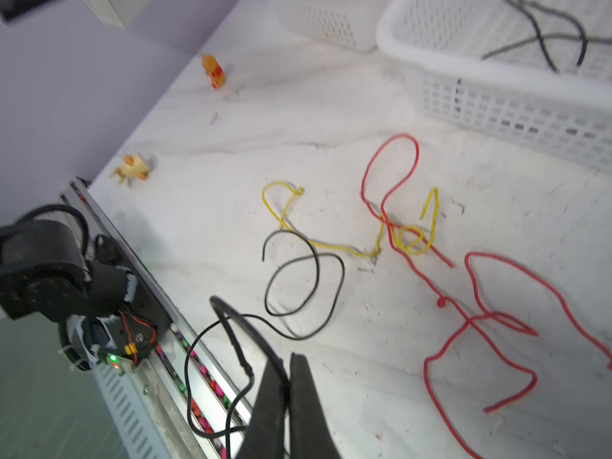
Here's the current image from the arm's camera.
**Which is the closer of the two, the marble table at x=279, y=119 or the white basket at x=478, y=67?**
the white basket

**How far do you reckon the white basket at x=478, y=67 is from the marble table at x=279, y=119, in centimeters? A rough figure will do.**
25 centimeters

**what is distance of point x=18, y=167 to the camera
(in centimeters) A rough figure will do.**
42 centimeters

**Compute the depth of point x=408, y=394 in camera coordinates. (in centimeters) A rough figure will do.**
23 centimeters

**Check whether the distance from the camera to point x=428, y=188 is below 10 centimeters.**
no

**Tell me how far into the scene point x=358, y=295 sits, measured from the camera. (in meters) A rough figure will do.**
0.26 meters

